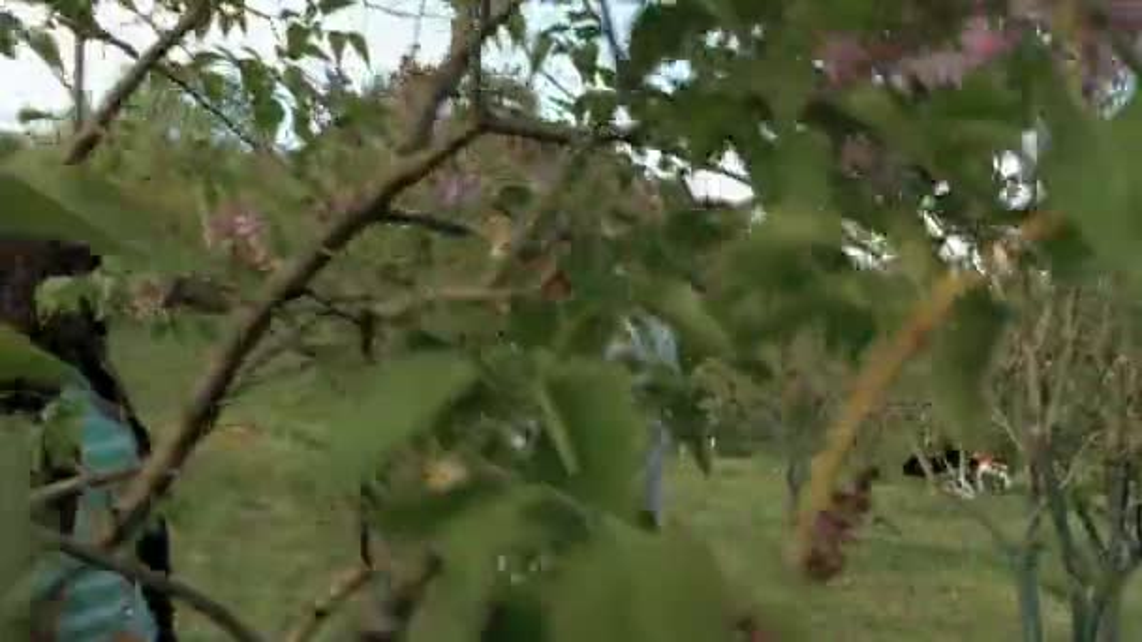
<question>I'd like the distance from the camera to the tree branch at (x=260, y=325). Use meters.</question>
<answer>3.59</answer>
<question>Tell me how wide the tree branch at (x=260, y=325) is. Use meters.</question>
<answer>0.03</answer>
